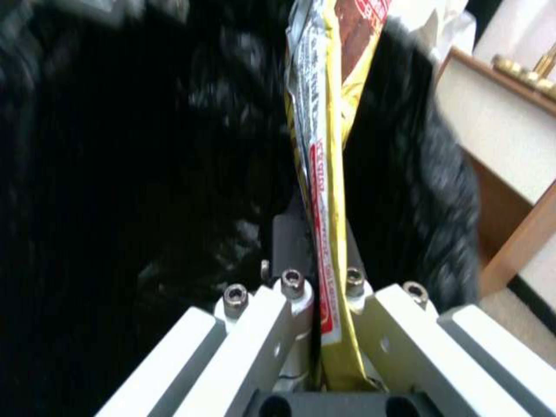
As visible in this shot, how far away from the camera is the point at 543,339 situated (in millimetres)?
869

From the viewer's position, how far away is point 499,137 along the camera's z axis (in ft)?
2.48

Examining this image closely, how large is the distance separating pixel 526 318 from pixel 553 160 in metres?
0.45

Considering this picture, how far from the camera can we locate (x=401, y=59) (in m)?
0.18

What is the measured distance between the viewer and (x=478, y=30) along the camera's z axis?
3.535 ft

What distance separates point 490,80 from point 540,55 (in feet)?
1.22

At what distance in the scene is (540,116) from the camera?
0.69 meters

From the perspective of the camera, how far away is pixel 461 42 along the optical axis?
40.03 inches

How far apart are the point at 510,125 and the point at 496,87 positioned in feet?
0.29

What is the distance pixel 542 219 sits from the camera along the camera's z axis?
0.77 m

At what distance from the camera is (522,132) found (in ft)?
2.36

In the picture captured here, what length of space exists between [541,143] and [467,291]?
789 millimetres

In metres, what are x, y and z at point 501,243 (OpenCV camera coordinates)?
(0.651, 0.071, 0.818)

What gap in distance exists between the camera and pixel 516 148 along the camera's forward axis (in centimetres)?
72.9

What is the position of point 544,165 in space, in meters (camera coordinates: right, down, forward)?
(0.651, -0.085, 0.687)

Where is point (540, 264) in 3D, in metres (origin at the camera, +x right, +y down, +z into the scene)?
(0.879, 0.134, 0.941)
